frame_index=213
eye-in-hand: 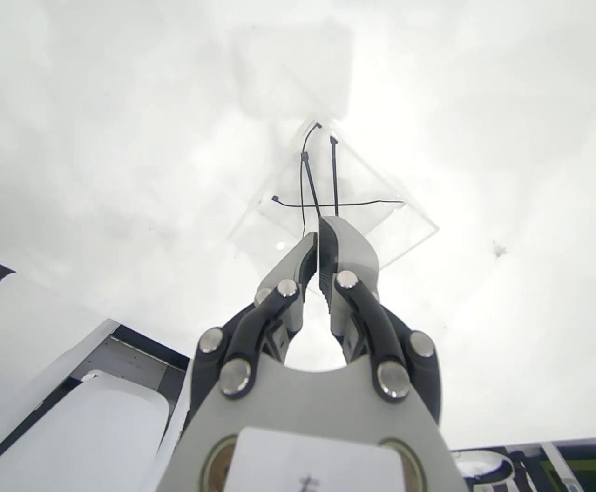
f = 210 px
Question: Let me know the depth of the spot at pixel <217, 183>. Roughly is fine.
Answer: About 16 cm.

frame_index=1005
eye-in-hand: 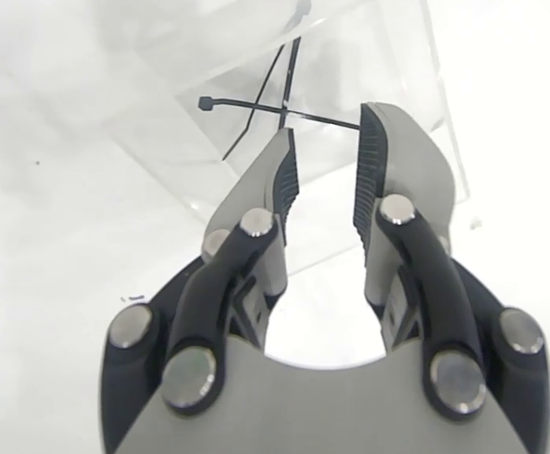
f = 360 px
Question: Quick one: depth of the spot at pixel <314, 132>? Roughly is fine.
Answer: About 15 cm.

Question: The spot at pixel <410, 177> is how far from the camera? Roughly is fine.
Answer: About 9 cm from the camera.

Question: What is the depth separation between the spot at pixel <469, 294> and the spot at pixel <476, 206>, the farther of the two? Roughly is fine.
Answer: Estimated 12 cm.

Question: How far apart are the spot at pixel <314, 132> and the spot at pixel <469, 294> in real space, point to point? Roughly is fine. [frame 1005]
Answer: Close to 10 cm.

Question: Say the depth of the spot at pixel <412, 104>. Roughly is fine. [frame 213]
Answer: Depth: 12 cm.

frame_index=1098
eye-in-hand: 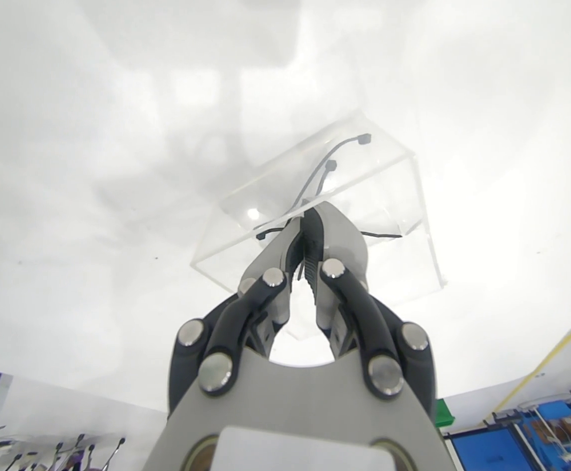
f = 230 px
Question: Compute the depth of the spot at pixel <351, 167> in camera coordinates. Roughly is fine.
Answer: Estimated at 11 cm.

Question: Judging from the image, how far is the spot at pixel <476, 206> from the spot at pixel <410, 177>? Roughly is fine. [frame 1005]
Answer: Just about 14 cm.

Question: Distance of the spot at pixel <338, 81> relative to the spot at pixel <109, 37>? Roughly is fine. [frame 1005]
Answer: ~9 cm

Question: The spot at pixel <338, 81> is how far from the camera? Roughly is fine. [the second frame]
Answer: The camera is 13 cm from the spot at pixel <338, 81>.

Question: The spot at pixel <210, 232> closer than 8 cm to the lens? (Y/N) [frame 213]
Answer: N.

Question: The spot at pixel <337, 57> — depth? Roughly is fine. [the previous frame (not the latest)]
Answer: I'd estimate 13 cm.

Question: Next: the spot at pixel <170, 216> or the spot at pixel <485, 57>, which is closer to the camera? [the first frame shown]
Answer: The closer one is the spot at pixel <485, 57>.

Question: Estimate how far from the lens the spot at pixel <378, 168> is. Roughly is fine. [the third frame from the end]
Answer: 14 cm or so.

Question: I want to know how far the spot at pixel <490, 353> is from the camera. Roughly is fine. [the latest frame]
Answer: About 32 cm.

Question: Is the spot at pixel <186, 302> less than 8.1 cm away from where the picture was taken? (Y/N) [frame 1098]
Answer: N.

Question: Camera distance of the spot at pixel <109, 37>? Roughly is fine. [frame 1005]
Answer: Estimated at 12 cm.

